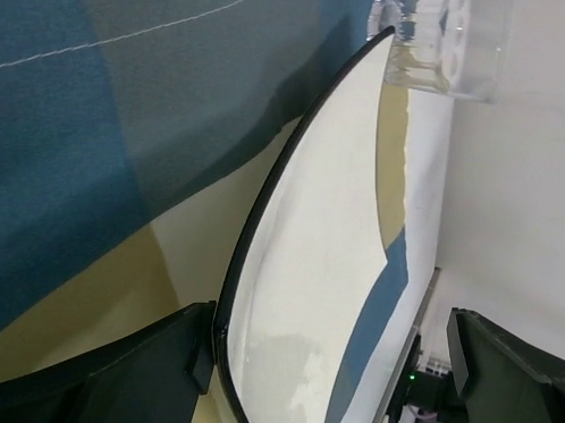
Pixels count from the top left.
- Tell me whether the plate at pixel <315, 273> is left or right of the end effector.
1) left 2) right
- 1) left
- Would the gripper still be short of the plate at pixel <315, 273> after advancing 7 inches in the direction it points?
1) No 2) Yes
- 1) No
